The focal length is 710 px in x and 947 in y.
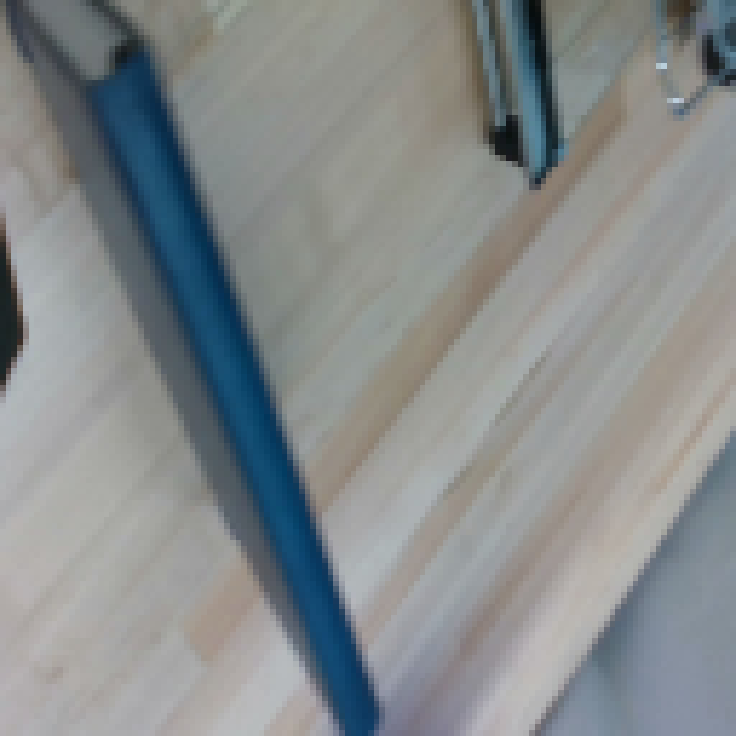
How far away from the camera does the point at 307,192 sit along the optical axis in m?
0.381

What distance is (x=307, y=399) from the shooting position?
0.423m

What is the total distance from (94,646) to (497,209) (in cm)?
31.0

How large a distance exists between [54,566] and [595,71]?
0.400 meters

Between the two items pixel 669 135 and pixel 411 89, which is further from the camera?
pixel 669 135

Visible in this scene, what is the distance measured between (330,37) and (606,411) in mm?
376

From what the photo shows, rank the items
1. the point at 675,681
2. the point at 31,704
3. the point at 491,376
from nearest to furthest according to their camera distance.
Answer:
1. the point at 31,704
2. the point at 491,376
3. the point at 675,681

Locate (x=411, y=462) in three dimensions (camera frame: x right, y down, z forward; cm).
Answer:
(2.9, 5.1, 49.4)

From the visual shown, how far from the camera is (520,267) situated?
0.498 m

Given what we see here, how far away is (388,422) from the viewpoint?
468 millimetres

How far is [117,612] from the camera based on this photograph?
0.384m

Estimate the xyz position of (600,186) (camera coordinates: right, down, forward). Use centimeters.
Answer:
(17.0, -9.8, 52.3)

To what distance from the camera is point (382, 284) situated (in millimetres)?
430

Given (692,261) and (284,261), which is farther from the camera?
(692,261)

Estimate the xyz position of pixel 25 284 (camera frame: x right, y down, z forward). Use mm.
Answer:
(-149, -26, 311)

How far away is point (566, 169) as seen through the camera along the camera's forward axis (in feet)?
1.631

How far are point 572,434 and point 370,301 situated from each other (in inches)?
9.92

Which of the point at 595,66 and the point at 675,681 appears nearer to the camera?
the point at 595,66

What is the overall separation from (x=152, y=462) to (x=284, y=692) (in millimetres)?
176

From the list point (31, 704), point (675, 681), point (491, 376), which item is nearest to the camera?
point (31, 704)

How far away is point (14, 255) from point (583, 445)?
46.6 cm

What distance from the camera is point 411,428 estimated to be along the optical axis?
1.585 feet

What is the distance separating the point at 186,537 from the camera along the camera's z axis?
39.8 cm
